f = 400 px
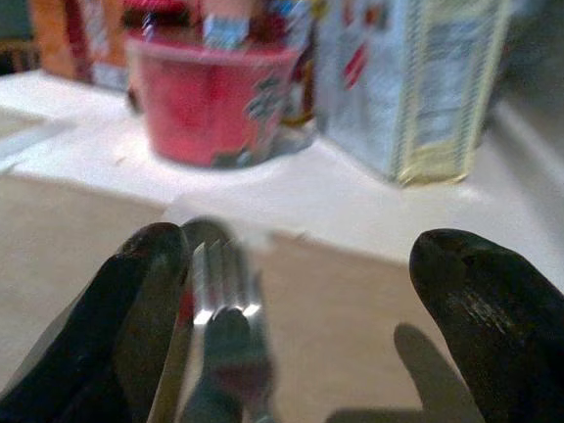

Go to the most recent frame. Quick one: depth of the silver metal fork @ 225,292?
17.4 cm
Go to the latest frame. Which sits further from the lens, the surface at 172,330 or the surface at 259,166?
The surface at 259,166
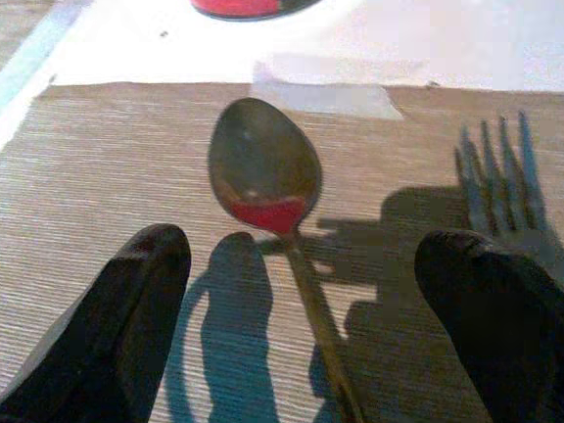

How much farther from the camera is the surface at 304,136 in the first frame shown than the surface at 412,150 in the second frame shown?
22.5 cm
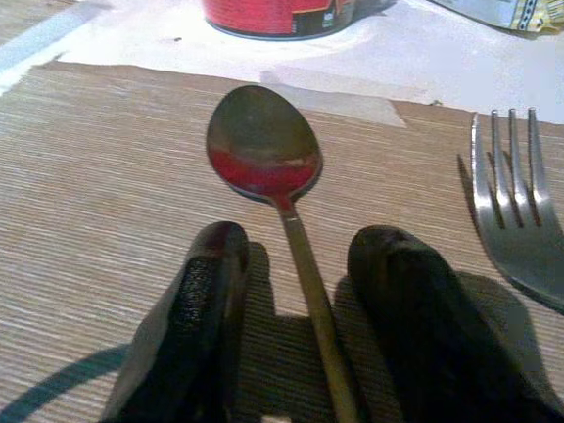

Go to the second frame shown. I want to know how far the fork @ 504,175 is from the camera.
14.3 cm
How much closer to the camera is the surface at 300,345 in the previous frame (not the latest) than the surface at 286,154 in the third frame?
2.1 cm
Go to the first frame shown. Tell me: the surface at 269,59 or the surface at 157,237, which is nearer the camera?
The surface at 157,237
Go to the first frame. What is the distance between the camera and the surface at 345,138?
34.2 cm
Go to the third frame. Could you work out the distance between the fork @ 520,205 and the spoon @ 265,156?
8.5 cm
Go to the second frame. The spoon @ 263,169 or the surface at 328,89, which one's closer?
The spoon @ 263,169
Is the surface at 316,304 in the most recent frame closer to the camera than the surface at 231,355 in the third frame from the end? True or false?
True
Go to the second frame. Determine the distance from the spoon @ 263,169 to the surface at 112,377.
10.3 cm
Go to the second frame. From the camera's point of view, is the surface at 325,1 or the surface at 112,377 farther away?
The surface at 325,1
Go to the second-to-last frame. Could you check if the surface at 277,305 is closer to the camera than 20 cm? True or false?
True
